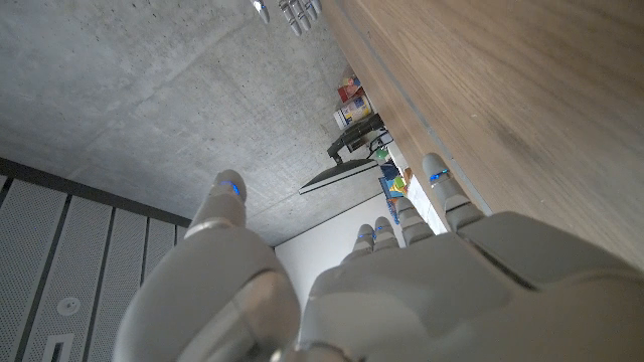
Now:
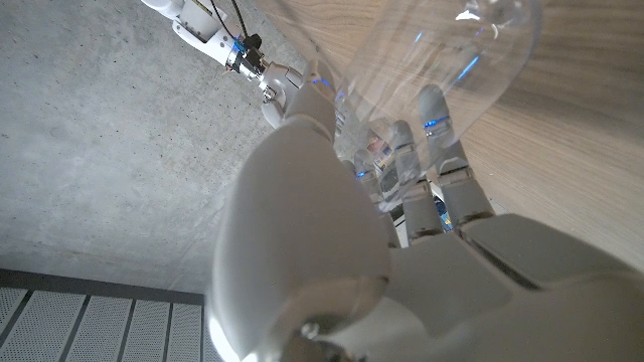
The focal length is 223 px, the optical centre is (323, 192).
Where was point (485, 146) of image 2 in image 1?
[495, 54]
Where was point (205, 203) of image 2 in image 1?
[126, 84]
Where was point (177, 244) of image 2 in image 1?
[81, 126]
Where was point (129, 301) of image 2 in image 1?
[1, 177]
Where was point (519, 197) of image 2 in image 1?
[495, 153]
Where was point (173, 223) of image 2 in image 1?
[75, 96]
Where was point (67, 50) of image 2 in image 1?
out of view
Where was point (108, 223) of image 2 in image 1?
out of view
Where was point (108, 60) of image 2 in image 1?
out of view
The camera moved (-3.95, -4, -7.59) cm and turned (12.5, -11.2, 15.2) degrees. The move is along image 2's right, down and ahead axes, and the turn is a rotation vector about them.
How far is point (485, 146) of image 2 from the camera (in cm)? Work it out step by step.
In image 1: (495, 54)
Lens distortion: small, but non-square pixels can throw off triangulation
Estimated depth ≈ 21.5 cm
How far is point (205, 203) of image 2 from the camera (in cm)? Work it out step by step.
In image 1: (126, 84)
Lens distortion: small, but non-square pixels can throw off triangulation
Estimated depth ≈ 117.4 cm
